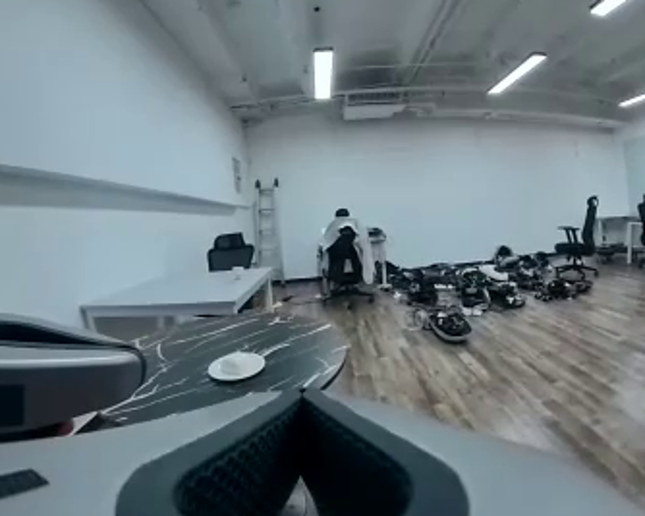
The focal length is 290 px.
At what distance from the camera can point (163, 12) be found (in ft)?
6.100

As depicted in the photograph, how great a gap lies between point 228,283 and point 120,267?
2.593 ft

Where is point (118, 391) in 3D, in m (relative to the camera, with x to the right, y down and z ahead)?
(-0.105, 0.071, 0.126)

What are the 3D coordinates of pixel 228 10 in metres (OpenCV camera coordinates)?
(-0.897, -2.426, 2.230)

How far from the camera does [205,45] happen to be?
2.465 metres

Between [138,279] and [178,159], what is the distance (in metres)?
1.173

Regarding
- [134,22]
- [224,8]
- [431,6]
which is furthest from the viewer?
[431,6]

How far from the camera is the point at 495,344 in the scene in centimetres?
212.6

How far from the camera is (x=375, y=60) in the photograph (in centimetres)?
359.0

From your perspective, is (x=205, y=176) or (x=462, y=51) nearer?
(x=205, y=176)

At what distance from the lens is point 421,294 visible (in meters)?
3.545

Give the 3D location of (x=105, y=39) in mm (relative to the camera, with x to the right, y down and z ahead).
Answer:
(-1410, -1420, 1327)

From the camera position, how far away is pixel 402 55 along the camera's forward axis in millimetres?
3467

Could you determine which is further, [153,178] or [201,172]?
[201,172]

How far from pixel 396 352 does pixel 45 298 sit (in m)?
2.339

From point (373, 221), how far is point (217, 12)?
12.165ft

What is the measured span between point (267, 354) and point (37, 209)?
1.387 m

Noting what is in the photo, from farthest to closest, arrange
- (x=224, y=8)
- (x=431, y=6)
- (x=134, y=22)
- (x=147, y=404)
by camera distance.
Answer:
(x=431, y=6) → (x=224, y=8) → (x=134, y=22) → (x=147, y=404)

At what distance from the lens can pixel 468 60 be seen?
3871mm

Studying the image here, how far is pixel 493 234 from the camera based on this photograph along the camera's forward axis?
15.965ft

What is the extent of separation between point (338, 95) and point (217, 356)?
4.315m

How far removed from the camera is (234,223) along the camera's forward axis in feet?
13.546

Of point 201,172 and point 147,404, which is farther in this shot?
point 201,172
